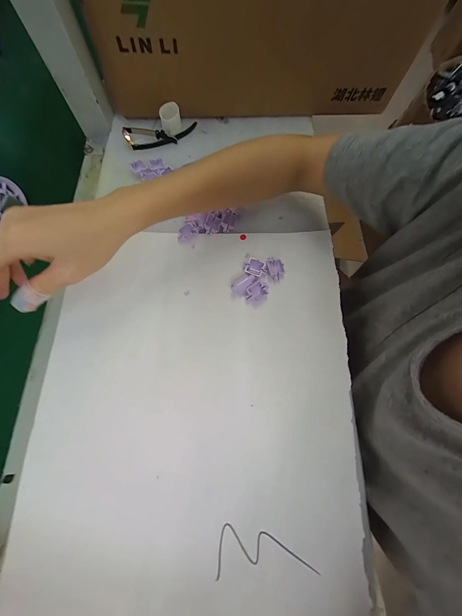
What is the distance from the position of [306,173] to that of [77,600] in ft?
1.396

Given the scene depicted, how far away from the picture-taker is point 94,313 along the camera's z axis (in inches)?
10.99

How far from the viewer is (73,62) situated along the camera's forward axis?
10.98 inches

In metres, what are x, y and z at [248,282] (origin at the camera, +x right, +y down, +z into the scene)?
(0.020, -0.029, 0.282)

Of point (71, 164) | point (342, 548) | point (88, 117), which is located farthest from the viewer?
point (71, 164)

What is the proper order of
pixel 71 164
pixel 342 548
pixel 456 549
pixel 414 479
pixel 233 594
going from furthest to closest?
1. pixel 71 164
2. pixel 342 548
3. pixel 233 594
4. pixel 414 479
5. pixel 456 549

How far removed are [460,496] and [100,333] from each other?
0.336m

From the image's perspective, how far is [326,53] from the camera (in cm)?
26.6

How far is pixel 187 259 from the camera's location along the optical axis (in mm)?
298

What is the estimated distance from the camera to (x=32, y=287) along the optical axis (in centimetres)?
19.7

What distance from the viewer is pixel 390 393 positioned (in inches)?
8.57

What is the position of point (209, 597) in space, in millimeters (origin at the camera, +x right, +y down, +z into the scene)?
(-18, 248, 209)

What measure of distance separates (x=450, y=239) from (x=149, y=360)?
313 mm

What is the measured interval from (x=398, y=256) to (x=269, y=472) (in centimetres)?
27.5

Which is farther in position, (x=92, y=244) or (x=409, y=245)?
(x=409, y=245)

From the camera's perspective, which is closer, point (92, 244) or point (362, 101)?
point (92, 244)

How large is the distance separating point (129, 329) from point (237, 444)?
7.59 inches

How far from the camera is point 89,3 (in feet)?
0.846

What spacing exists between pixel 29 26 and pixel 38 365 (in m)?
0.350

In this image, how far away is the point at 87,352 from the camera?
275 mm

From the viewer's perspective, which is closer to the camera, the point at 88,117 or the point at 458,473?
the point at 458,473

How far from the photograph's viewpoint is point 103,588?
203 millimetres

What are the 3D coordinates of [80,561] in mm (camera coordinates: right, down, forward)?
(-128, 215, 208)
